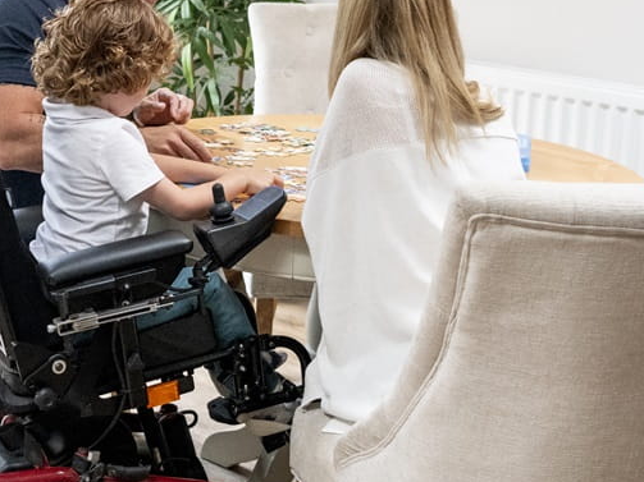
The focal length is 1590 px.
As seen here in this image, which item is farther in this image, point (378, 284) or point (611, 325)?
point (378, 284)

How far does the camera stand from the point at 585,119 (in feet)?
13.2

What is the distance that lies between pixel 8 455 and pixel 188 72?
206 cm

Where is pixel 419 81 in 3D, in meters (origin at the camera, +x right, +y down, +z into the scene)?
(0.13, -0.22, 2.26)

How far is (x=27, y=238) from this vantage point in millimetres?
2757

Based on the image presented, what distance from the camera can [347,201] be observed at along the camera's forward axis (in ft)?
7.38

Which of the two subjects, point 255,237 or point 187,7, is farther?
point 187,7

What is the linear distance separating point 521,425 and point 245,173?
2.77ft

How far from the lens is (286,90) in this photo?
12.9 feet

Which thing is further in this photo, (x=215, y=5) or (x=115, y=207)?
(x=215, y=5)

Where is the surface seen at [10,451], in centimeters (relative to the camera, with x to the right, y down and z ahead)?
(-50, 34, 253)

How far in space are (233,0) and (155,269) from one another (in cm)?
234

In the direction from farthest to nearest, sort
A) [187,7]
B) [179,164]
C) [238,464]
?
[187,7] → [238,464] → [179,164]

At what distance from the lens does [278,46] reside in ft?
12.9

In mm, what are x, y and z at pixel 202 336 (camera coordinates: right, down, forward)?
(-190, 153, 2538)

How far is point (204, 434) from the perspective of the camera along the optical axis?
139 inches

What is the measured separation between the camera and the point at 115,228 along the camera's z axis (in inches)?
97.6

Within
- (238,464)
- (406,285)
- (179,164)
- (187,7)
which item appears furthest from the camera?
(187,7)

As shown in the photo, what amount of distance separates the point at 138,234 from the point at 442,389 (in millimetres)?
724

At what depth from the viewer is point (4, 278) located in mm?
2340

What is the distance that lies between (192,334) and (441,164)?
1.75ft

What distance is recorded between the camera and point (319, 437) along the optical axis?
2304 mm

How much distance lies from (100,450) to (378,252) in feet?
2.13
